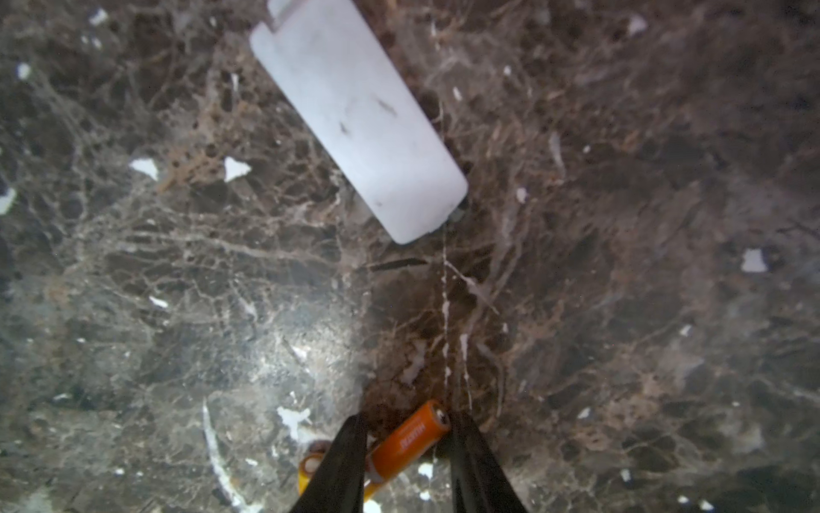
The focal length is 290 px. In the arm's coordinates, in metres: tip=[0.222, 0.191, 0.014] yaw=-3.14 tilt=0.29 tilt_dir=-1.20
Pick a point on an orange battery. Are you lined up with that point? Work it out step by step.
Orange battery: pixel (423, 430)
Where the gripper would land: (403, 430)
Error right in the image: about 0.007 m
Error up in the image: about 0.005 m
Image right, in the arm's axes = (cos(yaw), sin(yaw)) = (cos(-3.14), sin(-3.14)) = (-1.000, -0.002)
Image up, in the arm's axes = (-sin(yaw), cos(yaw)) = (0.002, -1.000)
Move = error right * image right + error up * image up = 0.007 * (-1.000, -0.002) + 0.005 * (0.002, -1.000) = (-0.007, -0.005) m
New position = tip + move = (0.222, 0.191) + (-0.007, -0.005) = (0.215, 0.186) m
Distance to move = sqrt((-0.007)^2 + (-0.005)^2) = 0.009 m
Lined up (within 0.02 m)? 0.009 < 0.02, so yes
